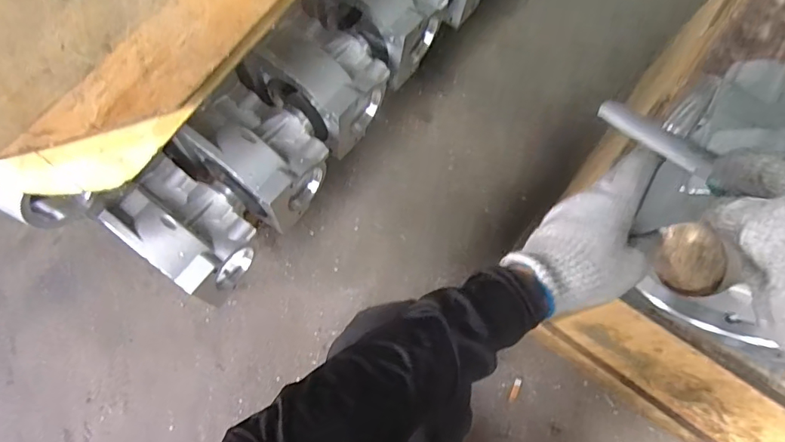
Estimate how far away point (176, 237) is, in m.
0.652
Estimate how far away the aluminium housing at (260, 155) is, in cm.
74.1
